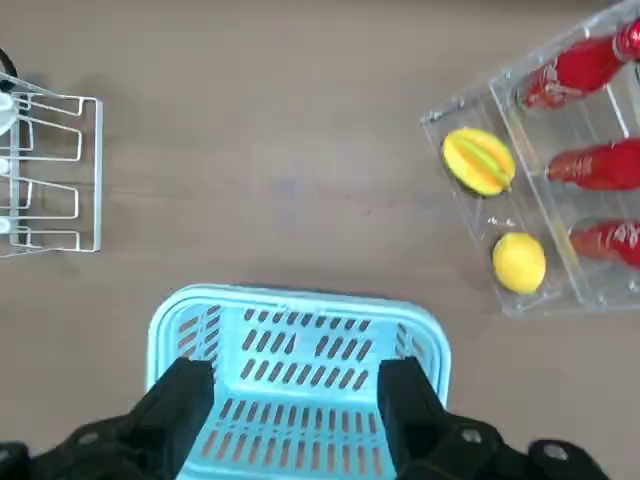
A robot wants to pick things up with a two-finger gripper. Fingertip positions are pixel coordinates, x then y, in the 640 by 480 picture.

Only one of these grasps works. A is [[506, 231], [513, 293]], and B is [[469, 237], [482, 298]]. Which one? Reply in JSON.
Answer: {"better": "A", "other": "misses"}

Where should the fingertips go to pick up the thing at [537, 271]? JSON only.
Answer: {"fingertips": [[483, 267], [547, 256]]}

